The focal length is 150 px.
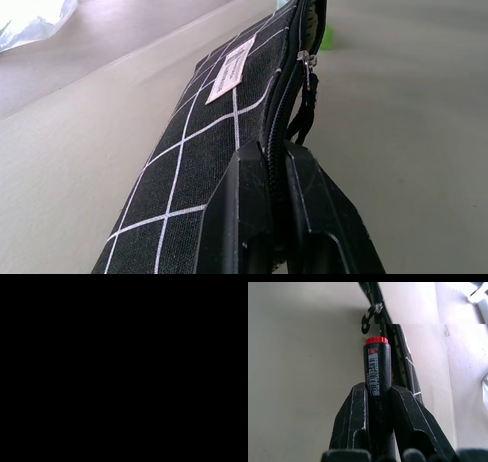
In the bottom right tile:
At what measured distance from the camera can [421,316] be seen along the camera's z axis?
1.101 feet

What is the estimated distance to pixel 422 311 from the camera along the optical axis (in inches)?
13.55

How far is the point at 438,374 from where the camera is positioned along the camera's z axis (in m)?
0.293

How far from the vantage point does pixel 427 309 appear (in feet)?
1.173

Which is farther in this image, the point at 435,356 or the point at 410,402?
the point at 435,356

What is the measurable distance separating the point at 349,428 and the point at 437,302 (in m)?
0.443

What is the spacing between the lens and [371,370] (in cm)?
9.2

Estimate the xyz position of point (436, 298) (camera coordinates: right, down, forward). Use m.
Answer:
(0.190, -0.200, 0.398)

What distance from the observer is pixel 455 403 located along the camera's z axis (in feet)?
0.939

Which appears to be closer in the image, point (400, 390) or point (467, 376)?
point (400, 390)

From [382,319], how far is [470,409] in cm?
27.0

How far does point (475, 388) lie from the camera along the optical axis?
329mm

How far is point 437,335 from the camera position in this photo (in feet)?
1.107

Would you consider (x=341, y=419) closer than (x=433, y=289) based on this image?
Yes

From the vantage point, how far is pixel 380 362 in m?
0.091

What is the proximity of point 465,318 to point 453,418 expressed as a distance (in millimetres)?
322

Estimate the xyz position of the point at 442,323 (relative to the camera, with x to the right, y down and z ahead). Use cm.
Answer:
(19.0, -12.1, 36.6)

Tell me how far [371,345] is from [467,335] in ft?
1.386

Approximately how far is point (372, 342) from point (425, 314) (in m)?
0.306

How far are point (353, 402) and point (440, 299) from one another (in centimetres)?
44.9

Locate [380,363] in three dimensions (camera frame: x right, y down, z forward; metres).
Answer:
(0.009, -0.005, 0.091)
